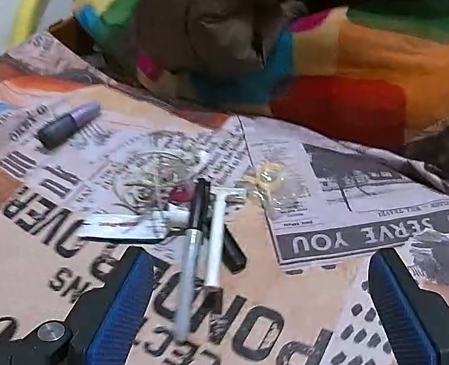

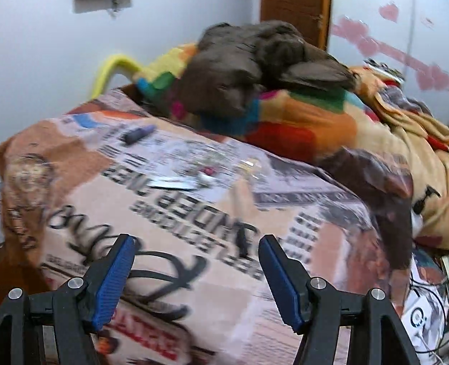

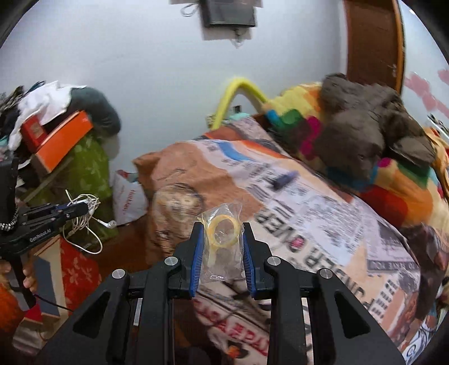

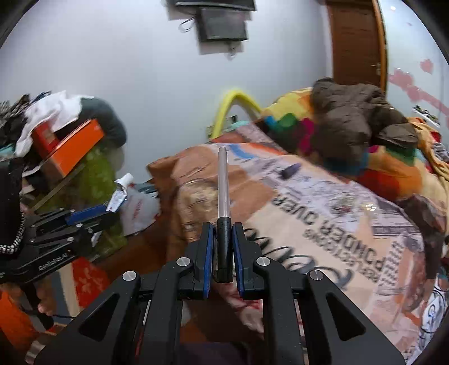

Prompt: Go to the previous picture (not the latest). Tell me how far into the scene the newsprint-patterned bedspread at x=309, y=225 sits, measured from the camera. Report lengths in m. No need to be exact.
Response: 0.32 meters

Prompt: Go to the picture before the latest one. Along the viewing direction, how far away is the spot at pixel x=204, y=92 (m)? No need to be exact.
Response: 1.10 meters

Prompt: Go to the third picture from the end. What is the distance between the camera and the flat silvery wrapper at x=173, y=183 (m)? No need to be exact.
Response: 0.35 meters

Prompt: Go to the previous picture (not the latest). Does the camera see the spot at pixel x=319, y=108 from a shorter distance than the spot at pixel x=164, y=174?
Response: No

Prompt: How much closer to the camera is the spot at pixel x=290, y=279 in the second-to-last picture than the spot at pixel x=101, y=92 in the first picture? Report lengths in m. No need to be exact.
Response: 0.43 meters

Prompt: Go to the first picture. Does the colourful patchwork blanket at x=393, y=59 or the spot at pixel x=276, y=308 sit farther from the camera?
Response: The colourful patchwork blanket at x=393, y=59

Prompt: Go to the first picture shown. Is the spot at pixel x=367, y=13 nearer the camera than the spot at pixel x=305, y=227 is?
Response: No

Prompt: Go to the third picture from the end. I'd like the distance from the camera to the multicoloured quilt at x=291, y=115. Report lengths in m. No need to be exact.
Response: 0.48 meters

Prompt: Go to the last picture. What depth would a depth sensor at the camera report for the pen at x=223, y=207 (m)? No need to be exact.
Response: 0.13 meters

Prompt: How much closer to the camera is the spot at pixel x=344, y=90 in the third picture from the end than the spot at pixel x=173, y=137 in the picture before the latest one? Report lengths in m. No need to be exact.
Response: 0.70 meters

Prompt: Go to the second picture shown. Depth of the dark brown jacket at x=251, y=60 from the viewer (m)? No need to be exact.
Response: 0.45 meters

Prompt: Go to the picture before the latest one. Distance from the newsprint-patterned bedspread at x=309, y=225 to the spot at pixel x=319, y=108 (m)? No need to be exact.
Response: 0.51 meters

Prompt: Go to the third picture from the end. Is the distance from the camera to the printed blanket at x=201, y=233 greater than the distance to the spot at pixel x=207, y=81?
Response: No

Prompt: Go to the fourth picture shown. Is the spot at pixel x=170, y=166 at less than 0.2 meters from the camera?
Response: No

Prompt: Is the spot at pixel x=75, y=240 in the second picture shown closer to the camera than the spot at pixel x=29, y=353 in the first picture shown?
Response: No

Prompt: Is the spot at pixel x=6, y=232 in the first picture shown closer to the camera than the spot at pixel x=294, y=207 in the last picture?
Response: Yes

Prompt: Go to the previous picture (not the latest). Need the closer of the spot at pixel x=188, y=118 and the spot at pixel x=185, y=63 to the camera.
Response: The spot at pixel x=185, y=63

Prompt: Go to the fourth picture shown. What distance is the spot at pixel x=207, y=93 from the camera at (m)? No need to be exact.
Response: 1.17 meters

